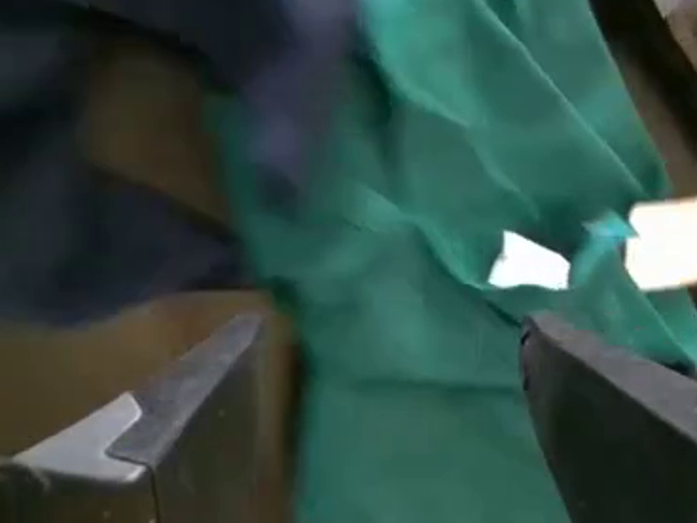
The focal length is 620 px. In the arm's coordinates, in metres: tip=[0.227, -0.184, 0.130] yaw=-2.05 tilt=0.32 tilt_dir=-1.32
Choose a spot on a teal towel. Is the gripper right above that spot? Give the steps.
Teal towel: pixel (483, 175)
Going straight down, the gripper lands at: (296, 239)
Offset right in the image ≈ 0.078 m
Offset up in the image ≈ 0.021 m
Image right, in the arm's axes = (cos(yaw), sin(yaw)) = (cos(-2.05), sin(-2.05)) = (-0.461, -0.887)
Image up, in the arm's axes = (-sin(yaw), cos(yaw)) = (0.887, -0.461)
Move = offset right · image right + offset up · image up = 0.078 · (-0.461, -0.887) + 0.021 · (0.887, -0.461) = (-0.017, -0.079) m
Target = tip + move = (0.227, -0.184) + (-0.017, -0.079) = (0.210, -0.263) m
Distance to move = √((-0.017)² + (-0.079)²) = 0.081 m
Lined up (within 0.02 m)? 0.081 ≥ 0.02, so no
